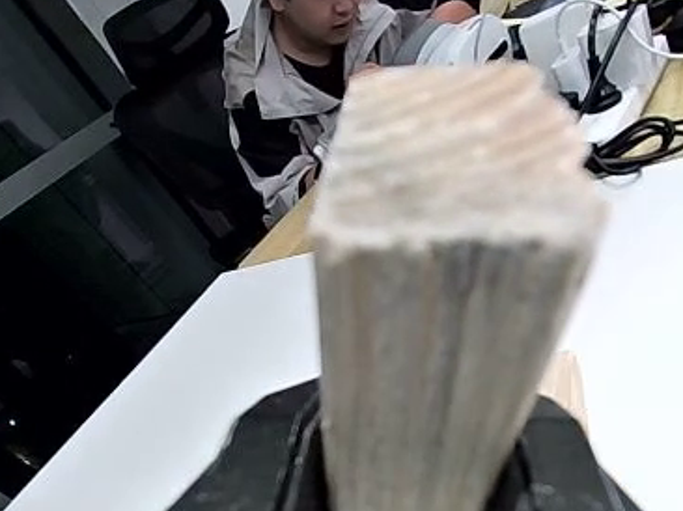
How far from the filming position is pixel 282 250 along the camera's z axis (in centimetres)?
80.8

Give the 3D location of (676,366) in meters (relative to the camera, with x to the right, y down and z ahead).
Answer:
(0.177, 0.057, 0.278)

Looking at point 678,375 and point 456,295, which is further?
point 678,375

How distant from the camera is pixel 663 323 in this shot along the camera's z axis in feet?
1.013

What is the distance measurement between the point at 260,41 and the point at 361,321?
1239 mm

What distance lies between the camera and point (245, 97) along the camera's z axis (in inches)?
47.41

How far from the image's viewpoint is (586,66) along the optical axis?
0.566 metres

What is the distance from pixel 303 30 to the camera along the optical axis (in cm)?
119.7

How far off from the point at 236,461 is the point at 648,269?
361 millimetres

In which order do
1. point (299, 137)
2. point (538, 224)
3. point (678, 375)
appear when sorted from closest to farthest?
point (538, 224)
point (678, 375)
point (299, 137)

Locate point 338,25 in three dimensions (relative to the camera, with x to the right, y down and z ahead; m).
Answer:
(0.001, -0.432, 1.184)

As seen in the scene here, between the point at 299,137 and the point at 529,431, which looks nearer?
the point at 529,431

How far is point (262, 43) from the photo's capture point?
47.82 inches

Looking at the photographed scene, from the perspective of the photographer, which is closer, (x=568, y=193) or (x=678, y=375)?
(x=568, y=193)

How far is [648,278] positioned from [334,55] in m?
1.031

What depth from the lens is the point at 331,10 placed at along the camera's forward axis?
1.155 m

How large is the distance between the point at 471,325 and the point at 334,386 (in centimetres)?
1.7

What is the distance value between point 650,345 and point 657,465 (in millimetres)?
82

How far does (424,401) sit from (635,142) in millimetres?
510

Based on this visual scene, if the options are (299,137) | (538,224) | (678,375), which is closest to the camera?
(538,224)

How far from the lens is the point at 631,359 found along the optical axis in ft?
0.981

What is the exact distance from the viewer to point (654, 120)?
47.5 cm

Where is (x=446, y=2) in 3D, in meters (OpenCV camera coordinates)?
(0.239, -0.549, 1.345)
